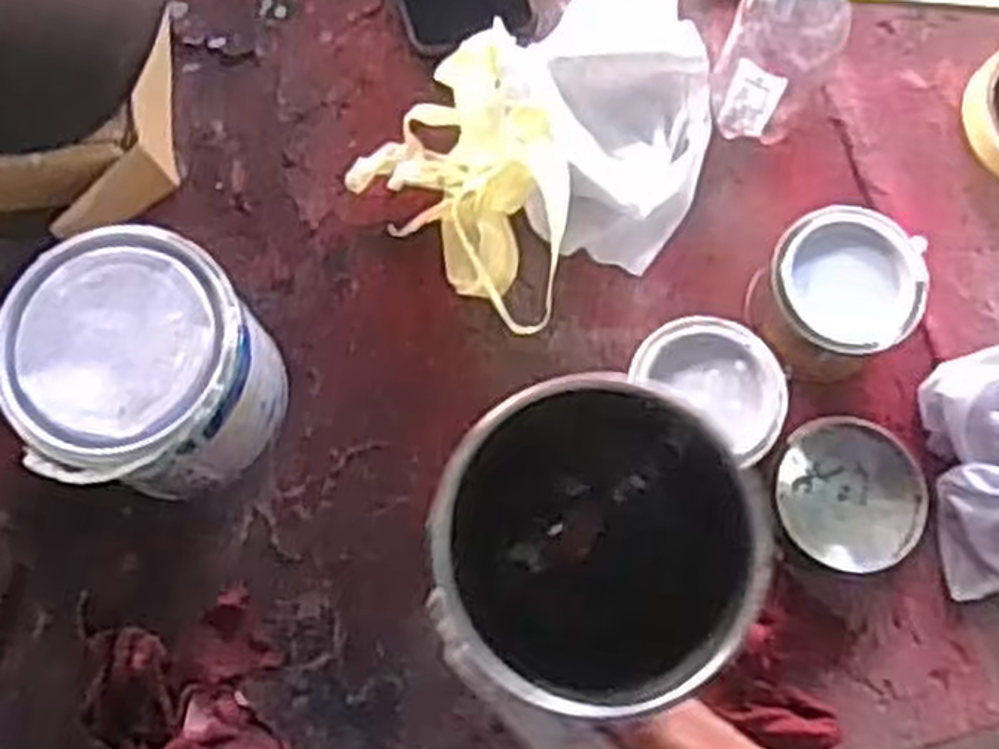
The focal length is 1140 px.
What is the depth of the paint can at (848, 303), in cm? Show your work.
Edge pixels: (749, 292), (929, 292)
Actual size ≈ 9.3 cm
Size in the image = 929 − 749 = 180 px
Distance from the camera = focal length × actual size ÷ size in the image = 1140 × 9.3 ÷ 180 = 58.9 cm
